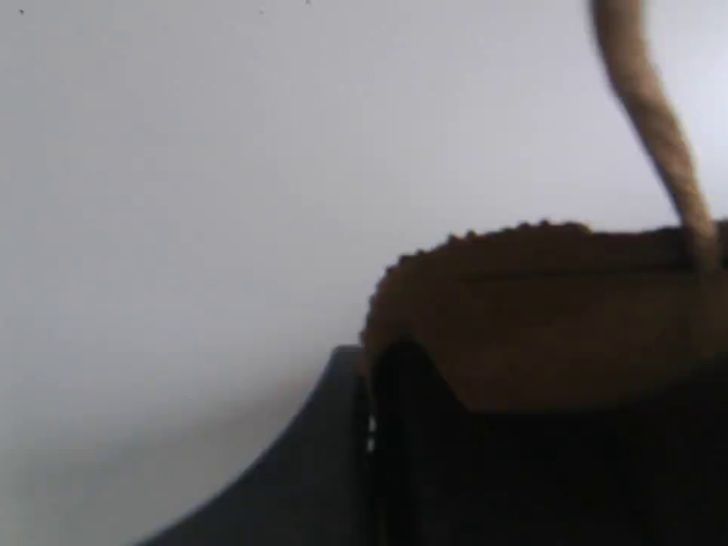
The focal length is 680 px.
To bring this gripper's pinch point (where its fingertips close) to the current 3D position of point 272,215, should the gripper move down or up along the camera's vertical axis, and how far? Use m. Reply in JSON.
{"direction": "up", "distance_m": 0.047}

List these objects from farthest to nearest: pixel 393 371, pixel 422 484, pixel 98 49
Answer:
1. pixel 98 49
2. pixel 393 371
3. pixel 422 484

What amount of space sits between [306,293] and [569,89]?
0.497 feet

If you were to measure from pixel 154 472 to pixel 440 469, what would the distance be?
243 millimetres

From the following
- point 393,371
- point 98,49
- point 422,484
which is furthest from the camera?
point 98,49

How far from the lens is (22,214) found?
10.67 inches

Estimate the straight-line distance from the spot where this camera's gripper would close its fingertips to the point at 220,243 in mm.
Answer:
179

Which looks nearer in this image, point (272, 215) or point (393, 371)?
point (393, 371)

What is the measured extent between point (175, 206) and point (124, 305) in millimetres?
46

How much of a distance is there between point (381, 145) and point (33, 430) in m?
0.184

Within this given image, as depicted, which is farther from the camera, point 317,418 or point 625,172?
point 625,172

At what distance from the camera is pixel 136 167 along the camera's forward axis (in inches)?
10.91

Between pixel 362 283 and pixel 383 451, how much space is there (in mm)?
202

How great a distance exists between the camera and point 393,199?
29.9 centimetres

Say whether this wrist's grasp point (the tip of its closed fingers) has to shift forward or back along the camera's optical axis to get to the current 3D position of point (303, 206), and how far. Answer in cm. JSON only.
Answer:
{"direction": "forward", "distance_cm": 16.9}

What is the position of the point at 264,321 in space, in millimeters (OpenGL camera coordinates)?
(-43, -21, -294)

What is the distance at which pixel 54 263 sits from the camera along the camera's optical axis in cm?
27.5

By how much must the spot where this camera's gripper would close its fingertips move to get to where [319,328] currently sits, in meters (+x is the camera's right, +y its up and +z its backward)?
(-0.022, -0.002, -0.176)

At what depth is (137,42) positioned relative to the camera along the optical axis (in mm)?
272

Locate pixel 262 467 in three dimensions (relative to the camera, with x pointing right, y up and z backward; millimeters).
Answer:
(-12, -22, -79)

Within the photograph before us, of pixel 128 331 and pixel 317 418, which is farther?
pixel 128 331

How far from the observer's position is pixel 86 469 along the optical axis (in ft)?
0.942

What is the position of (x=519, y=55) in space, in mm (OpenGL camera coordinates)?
(70, 98, -303)

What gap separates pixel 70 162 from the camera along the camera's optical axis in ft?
0.893

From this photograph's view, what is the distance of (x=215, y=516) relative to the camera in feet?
0.222

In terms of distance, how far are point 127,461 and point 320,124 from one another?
0.531ft

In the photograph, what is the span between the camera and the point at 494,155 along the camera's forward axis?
1.004 ft
